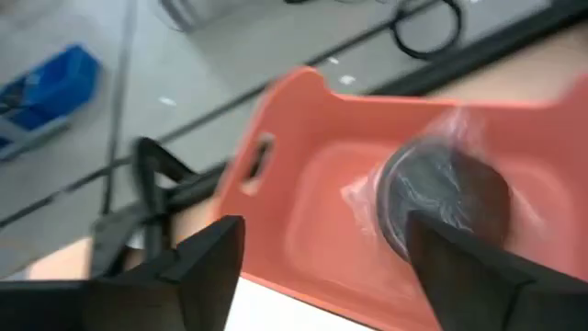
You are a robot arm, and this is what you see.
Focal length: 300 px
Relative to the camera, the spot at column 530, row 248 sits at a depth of 172 millimetres.
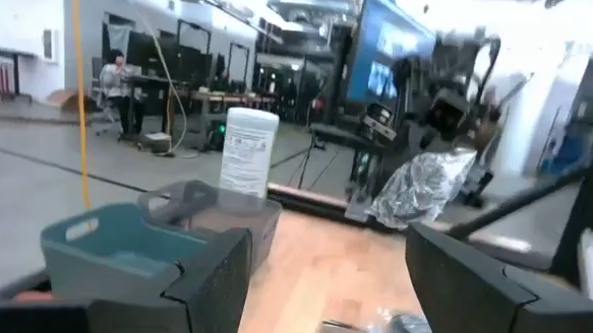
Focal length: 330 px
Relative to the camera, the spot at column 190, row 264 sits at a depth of 73 millimetres.
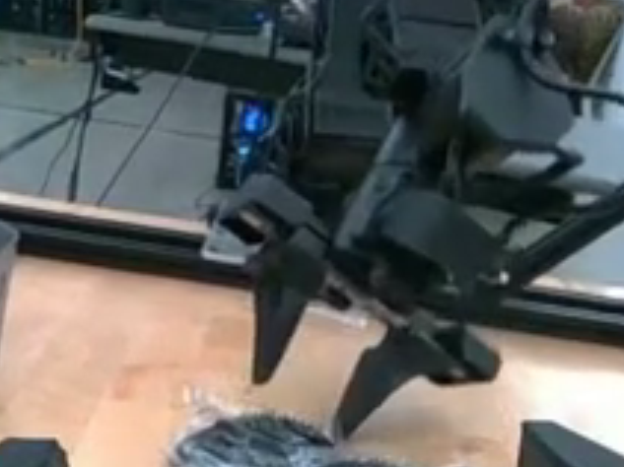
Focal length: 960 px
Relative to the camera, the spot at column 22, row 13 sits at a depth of 4781 millimetres.
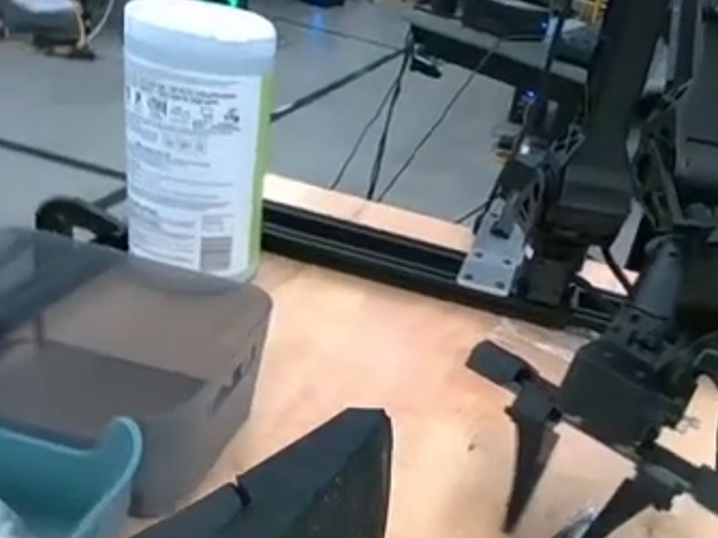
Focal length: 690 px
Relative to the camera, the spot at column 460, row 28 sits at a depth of 1173 millimetres.
